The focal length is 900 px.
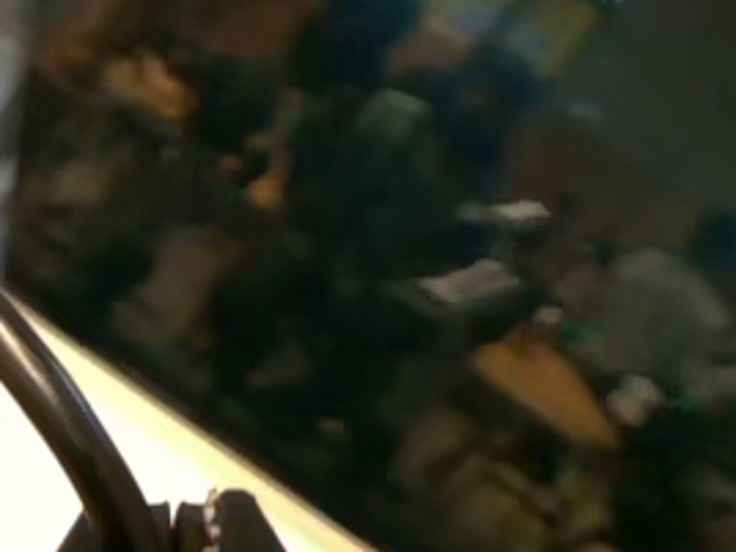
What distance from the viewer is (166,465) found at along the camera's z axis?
21.70 inches

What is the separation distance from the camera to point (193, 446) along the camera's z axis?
1.835 feet

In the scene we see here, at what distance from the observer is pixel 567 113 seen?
667 millimetres

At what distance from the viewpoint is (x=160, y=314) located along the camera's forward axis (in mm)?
678

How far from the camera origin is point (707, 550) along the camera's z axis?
783 mm

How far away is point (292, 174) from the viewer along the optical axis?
65.9 cm

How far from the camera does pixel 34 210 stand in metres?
0.64

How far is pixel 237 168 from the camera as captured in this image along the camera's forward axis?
65.3 cm

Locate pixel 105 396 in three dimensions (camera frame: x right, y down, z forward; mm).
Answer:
(-161, 75, 535)

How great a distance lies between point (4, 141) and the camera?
0.62m
